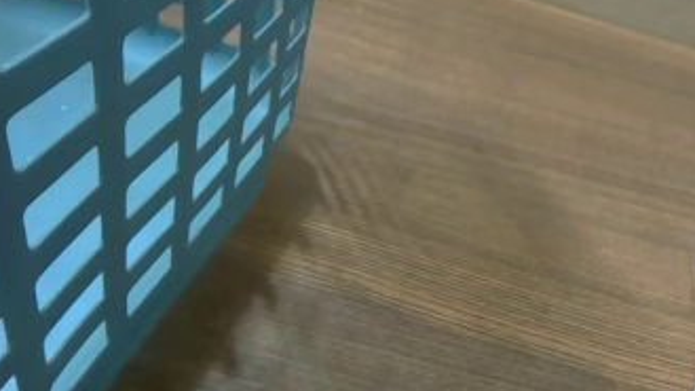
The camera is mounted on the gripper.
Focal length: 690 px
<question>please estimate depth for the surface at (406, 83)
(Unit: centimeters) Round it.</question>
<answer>45 centimeters</answer>
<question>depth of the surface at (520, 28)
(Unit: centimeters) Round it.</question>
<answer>53 centimeters</answer>
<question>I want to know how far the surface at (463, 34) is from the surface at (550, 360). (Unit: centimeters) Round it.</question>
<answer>30 centimeters</answer>
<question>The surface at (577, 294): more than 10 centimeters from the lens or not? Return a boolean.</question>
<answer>true</answer>
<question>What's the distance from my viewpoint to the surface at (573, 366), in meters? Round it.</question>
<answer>0.29 meters</answer>
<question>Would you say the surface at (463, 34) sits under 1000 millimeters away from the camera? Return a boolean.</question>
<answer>true</answer>
